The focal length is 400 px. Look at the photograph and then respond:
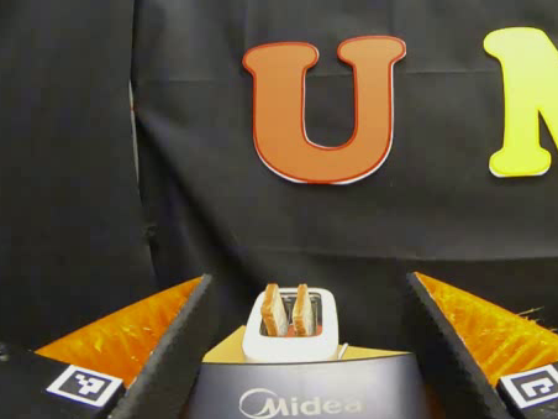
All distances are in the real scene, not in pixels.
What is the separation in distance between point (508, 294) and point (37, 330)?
2.967 feet

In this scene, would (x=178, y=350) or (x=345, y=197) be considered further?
(x=345, y=197)

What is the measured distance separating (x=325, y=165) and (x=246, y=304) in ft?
1.29

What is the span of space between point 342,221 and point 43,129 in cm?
59.2

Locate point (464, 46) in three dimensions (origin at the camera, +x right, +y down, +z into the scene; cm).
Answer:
(30.6, -29.3, 54.1)

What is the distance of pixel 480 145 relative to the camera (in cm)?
57.0

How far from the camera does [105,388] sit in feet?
0.27

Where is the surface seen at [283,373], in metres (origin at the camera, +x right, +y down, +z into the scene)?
(0.000, 0.065, 0.126)

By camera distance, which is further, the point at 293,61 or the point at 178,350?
the point at 293,61

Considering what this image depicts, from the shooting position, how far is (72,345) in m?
0.11

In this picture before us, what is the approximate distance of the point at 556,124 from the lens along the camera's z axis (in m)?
0.51

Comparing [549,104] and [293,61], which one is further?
[293,61]

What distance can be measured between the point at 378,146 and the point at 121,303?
2.170ft

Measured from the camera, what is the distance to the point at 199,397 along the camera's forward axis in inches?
4.62

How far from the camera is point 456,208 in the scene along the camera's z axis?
609mm

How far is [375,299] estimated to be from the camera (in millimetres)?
698

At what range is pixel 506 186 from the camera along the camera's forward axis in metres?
0.57
